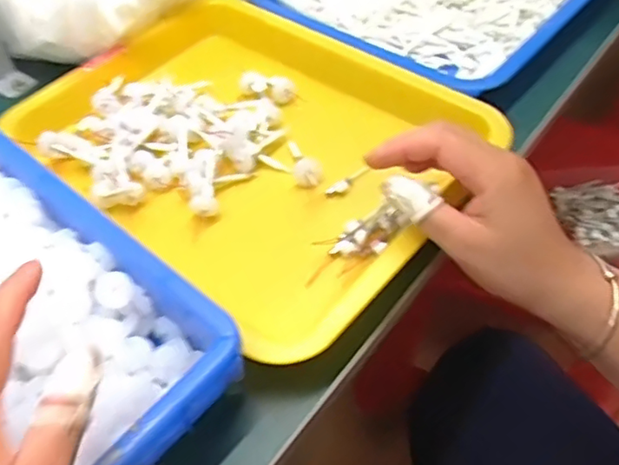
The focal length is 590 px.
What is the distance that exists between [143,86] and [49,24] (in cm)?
10.0

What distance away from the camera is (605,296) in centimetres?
35.2

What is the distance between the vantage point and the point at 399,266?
1.194 ft

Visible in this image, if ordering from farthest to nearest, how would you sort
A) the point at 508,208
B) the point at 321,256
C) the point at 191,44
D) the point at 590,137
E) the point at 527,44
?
1. the point at 590,137
2. the point at 191,44
3. the point at 527,44
4. the point at 321,256
5. the point at 508,208

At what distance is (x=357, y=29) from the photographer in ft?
1.779

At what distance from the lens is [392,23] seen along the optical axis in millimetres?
545

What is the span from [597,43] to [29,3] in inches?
20.17

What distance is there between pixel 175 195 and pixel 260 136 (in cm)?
8.3

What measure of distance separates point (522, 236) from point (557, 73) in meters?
0.289

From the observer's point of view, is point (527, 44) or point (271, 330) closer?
point (271, 330)

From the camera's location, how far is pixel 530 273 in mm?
345

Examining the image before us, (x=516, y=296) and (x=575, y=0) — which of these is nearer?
(x=516, y=296)

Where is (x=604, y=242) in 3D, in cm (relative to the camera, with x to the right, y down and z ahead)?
(31.7, 1.0, 66.4)

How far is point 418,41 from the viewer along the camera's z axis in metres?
0.538

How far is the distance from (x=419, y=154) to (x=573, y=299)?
11.9 cm

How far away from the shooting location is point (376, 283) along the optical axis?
36.2cm

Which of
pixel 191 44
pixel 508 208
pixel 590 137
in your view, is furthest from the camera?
pixel 590 137

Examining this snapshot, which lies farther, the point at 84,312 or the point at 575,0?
the point at 575,0

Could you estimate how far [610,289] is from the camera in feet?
1.158

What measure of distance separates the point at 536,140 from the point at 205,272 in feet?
0.984

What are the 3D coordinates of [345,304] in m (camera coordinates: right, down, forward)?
(0.021, 0.043, 0.358)

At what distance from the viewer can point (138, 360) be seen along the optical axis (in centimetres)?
32.9

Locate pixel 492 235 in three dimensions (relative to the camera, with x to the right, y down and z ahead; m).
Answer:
(0.102, 0.001, 0.341)
